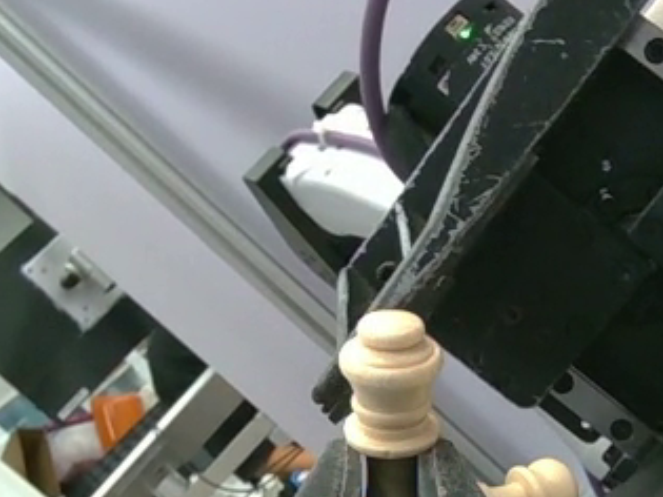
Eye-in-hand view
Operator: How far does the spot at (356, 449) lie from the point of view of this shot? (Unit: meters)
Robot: Roughly 0.132 meters from the viewpoint.
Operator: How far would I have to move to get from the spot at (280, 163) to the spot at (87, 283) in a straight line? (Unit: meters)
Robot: The distance is about 0.825 meters.
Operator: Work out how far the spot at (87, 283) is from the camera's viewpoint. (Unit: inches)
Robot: I'd estimate 50.9 inches.
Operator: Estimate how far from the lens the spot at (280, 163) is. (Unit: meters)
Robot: Its depth is about 0.533 meters.
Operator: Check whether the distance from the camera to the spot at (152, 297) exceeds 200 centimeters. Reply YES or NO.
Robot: NO
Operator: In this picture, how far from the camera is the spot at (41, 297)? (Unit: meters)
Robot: It's about 1.276 meters away.
